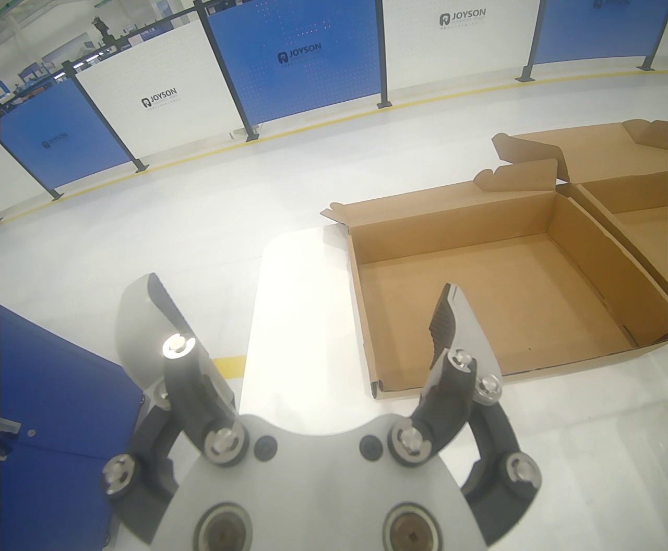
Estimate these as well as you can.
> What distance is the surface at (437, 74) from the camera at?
2476mm
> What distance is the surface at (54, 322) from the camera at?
1558mm
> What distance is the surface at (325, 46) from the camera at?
2238mm
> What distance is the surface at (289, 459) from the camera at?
60mm
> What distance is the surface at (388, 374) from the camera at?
297mm
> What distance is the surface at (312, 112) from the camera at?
2819mm
